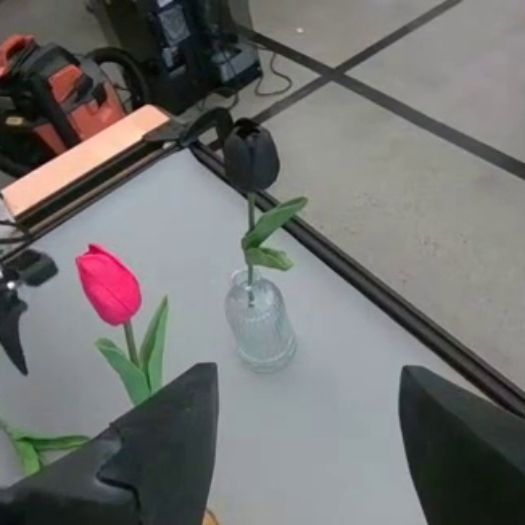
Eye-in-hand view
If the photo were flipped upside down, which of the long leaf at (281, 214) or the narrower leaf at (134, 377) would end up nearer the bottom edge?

The long leaf.

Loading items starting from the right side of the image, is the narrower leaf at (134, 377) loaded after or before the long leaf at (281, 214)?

After.

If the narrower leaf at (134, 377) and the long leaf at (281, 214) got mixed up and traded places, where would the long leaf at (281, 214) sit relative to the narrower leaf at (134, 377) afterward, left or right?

Left.

